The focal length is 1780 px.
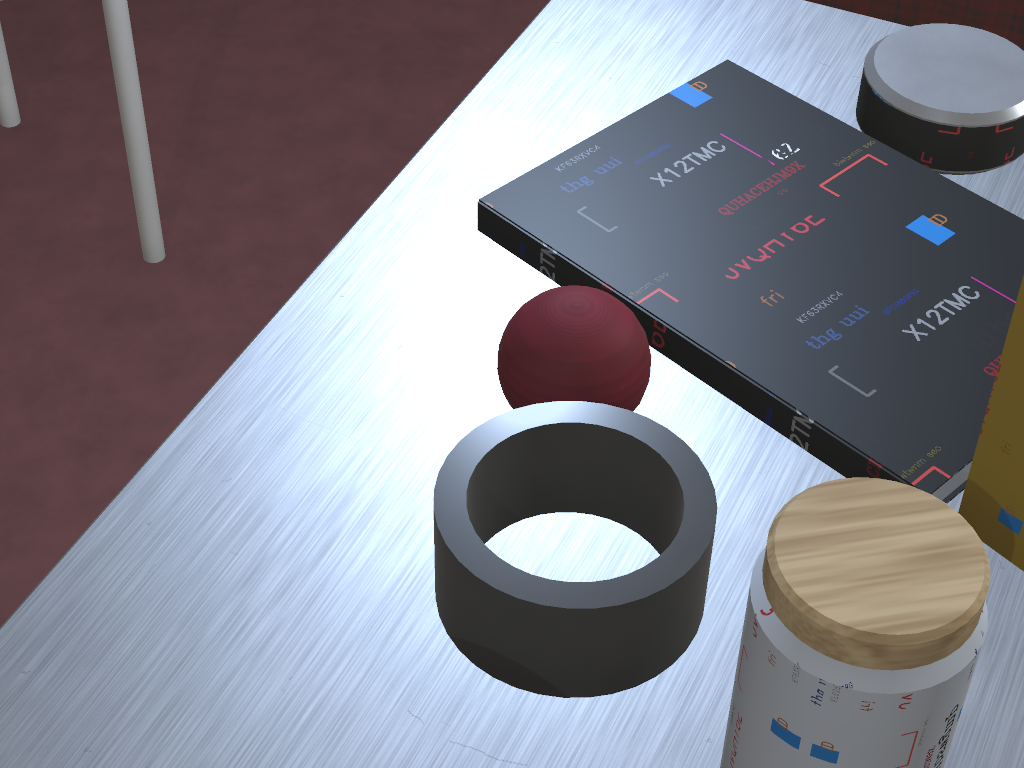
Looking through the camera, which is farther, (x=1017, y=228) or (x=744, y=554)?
(x=1017, y=228)

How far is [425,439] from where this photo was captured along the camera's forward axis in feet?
2.32

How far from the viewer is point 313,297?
2.528 feet

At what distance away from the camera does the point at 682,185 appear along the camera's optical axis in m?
0.81

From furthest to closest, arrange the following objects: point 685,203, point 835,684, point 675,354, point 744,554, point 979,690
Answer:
point 685,203 → point 675,354 → point 744,554 → point 979,690 → point 835,684

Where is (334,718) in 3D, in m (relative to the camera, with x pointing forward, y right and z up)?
(0.609, -0.061, -0.114)

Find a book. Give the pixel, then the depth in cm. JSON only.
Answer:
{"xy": [787, 269], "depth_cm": 76.3}

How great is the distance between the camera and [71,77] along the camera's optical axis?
2571mm

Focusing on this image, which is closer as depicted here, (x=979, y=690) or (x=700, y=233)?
(x=979, y=690)

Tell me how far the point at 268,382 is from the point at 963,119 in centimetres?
34.1

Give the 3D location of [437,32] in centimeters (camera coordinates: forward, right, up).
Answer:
(267.4, -11.2, 52.7)

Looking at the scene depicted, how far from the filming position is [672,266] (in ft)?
2.50

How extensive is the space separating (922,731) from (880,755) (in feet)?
0.05

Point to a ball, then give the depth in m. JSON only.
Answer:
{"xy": [574, 350], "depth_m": 0.668}

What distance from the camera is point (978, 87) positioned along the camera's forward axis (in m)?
0.83

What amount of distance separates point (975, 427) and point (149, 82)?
2.05 meters

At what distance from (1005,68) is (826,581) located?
0.43 m

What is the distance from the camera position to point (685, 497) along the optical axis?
0.62m

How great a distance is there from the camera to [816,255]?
770mm
